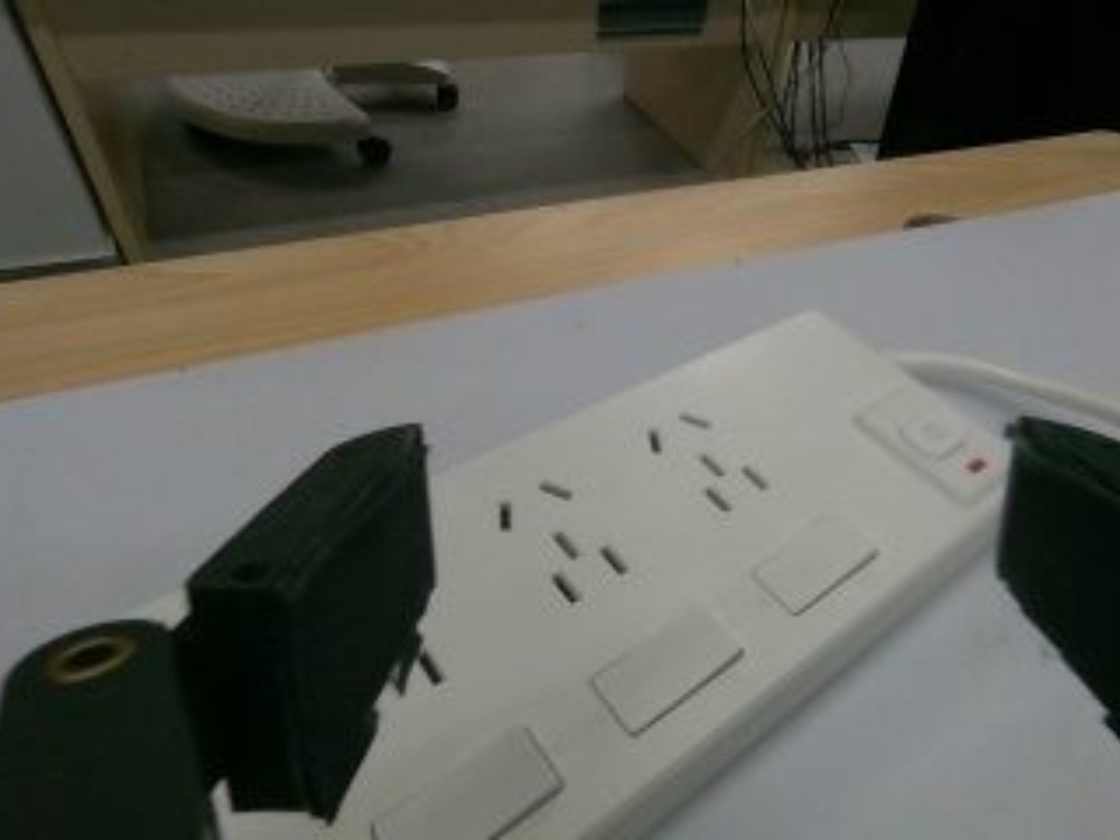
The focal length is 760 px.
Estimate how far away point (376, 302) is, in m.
0.298
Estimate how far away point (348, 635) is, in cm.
7.2
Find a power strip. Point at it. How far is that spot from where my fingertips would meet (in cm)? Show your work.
Where the fingertips would meet: at (702, 470), depth ≈ 11.4 cm
Power strip: at (694, 540), depth ≈ 17.3 cm
Ahead = object depth − fingertip depth = 17.3 − 11.4 = 5.9 cm
Right of the fingertips ≈ 0.3 cm
Down from the fingertips ≈ 2.0 cm
Straight-line distance = √(ahead² + right² + down²) = √(5.9² + 0.3² + 2.0²) = 6.2 cm
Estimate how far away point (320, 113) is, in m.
1.505
